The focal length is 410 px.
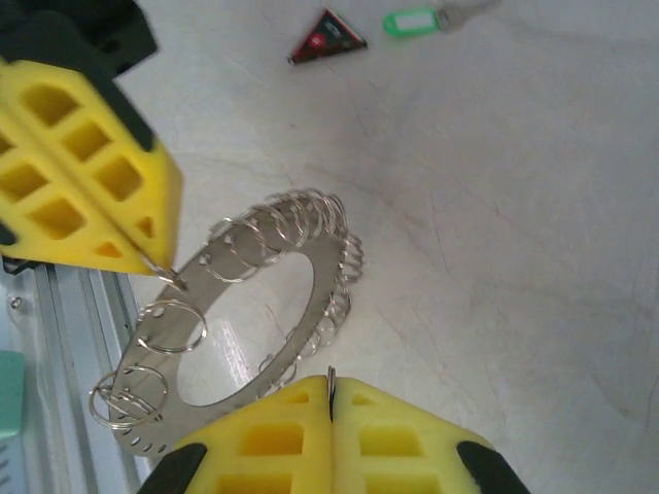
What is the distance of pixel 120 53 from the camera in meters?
0.147

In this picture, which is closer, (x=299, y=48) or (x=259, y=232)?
(x=259, y=232)

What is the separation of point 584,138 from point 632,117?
0.031m

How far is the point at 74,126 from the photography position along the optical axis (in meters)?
0.104

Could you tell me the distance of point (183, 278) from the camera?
0.436ft

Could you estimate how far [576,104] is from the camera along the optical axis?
27.2 cm

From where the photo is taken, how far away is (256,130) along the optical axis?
0.340 m

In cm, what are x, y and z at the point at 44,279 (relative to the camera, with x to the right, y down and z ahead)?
(-23.8, 2.6, 34.1)

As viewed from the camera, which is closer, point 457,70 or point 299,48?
point 457,70

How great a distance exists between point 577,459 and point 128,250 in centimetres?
22.8

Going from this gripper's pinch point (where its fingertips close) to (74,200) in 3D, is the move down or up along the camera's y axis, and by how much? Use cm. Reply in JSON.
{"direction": "up", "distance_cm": 4.8}

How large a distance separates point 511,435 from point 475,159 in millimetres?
173

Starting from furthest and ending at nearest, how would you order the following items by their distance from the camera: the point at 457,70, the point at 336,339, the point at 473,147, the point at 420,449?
the point at 457,70 > the point at 473,147 > the point at 336,339 > the point at 420,449

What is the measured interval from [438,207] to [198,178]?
196 millimetres

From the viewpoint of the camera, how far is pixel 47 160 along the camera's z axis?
10.3 centimetres

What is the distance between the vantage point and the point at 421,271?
0.258 meters

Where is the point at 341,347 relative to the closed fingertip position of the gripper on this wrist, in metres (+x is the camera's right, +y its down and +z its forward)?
(0.009, 0.027, 0.161)

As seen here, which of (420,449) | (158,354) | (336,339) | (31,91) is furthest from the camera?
(336,339)

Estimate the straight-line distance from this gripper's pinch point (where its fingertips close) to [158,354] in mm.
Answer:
77

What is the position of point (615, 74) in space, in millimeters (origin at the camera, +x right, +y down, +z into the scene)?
(197, -118, 272)

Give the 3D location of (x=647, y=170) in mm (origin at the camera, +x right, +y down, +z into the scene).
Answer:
(196, -47, 243)

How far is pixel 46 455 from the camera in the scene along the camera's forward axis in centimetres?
27.9

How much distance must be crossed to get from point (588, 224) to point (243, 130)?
264mm

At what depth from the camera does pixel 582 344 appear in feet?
0.718

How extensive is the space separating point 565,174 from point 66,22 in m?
0.268

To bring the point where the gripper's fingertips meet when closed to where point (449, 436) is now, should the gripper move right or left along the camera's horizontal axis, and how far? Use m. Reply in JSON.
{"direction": "right", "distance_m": 0.019}

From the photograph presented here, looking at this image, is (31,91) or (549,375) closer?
(31,91)
